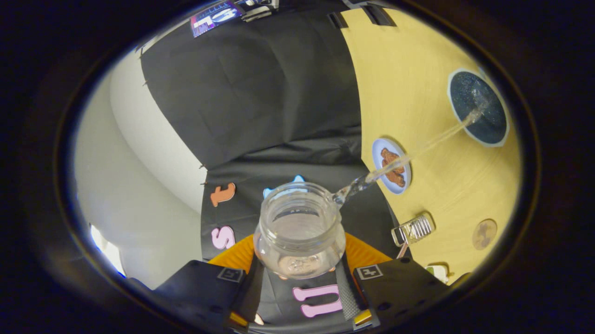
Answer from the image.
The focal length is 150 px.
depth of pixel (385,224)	0.612 m
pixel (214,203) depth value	1.189 m
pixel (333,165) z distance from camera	0.893 m
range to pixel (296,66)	0.694 m
